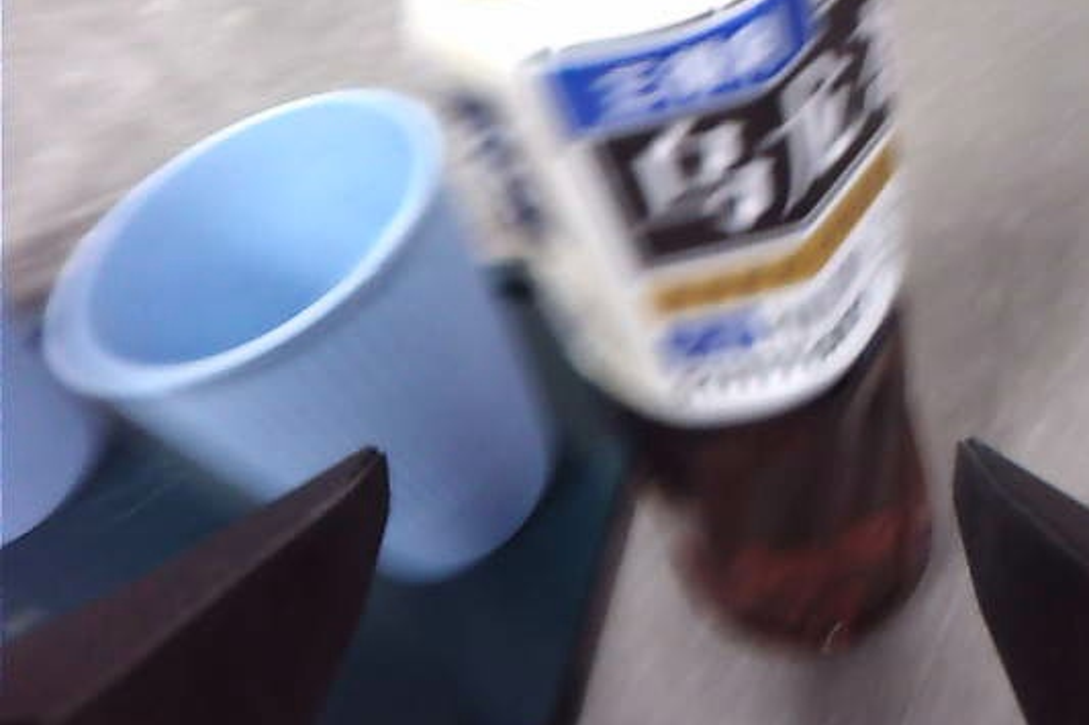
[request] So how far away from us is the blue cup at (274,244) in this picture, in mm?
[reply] 239 mm
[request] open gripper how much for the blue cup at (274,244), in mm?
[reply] 114 mm
